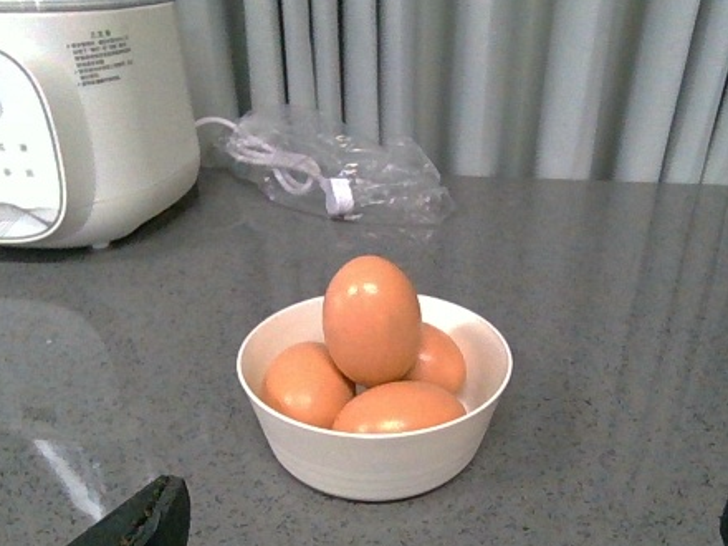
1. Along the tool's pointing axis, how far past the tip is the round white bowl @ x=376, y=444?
4.6 inches
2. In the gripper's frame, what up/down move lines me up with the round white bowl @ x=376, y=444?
down 3.2 inches
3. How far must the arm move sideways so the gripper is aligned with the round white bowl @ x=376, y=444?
left 0.6 inches
